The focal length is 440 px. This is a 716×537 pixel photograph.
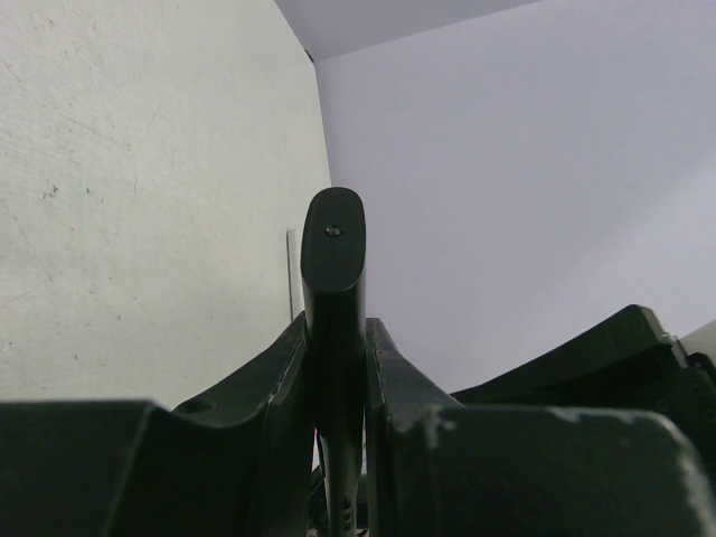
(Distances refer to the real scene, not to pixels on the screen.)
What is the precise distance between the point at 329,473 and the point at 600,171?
0.833 m

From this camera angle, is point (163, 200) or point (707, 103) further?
point (707, 103)

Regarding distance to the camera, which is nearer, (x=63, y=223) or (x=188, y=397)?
(x=63, y=223)

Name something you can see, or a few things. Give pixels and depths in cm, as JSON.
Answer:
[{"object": "remote", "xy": [333, 257], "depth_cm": 9.1}]

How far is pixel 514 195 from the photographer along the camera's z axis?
0.822 m

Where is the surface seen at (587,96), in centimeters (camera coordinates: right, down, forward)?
(43.0, -32.7, 80.6)

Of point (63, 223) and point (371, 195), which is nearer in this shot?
point (63, 223)

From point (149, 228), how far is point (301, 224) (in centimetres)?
34.6

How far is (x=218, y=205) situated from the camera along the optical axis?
42.0cm

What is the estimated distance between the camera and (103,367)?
25.5 cm

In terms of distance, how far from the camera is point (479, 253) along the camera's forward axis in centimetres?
82.8

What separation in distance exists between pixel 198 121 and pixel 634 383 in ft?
1.297

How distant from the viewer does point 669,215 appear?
0.763m

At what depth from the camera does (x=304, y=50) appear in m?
0.898

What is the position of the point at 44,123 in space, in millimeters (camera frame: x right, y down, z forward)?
(-174, -84, 242)

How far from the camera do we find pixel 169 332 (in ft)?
1.046

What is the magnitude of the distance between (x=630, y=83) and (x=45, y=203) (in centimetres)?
92.3

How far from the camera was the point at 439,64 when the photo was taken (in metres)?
0.877
